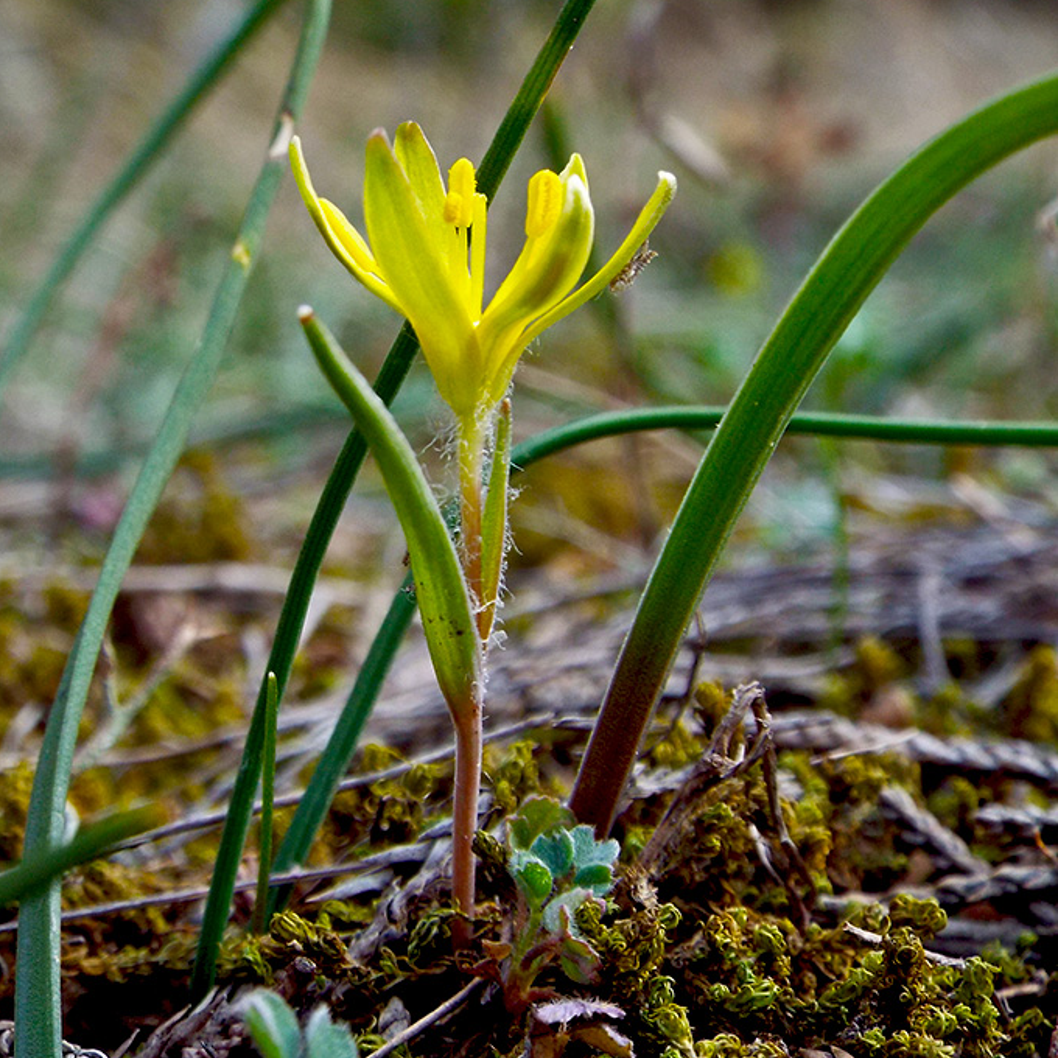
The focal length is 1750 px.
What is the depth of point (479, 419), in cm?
9.7
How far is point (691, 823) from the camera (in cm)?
11.3
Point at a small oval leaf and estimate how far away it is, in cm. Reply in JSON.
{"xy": [273, 1032], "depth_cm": 8.7}
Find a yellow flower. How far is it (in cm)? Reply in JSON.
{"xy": [455, 254], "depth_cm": 9.1}
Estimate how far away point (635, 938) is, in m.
0.105
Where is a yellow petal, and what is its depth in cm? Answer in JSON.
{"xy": [420, 274], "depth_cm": 9.0}
